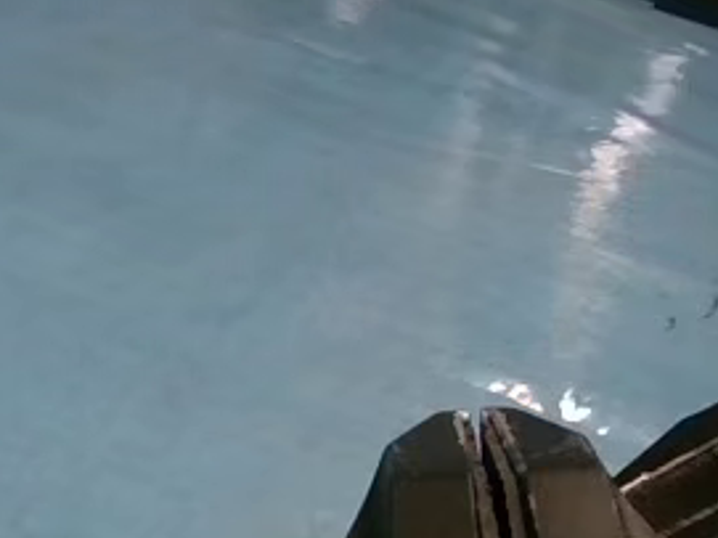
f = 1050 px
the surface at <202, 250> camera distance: 14 inches.
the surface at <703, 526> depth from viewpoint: 5 inches.
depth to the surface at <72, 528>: 9 inches.
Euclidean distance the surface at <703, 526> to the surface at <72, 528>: 6 inches.
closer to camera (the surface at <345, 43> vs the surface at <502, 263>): The surface at <502, 263>.
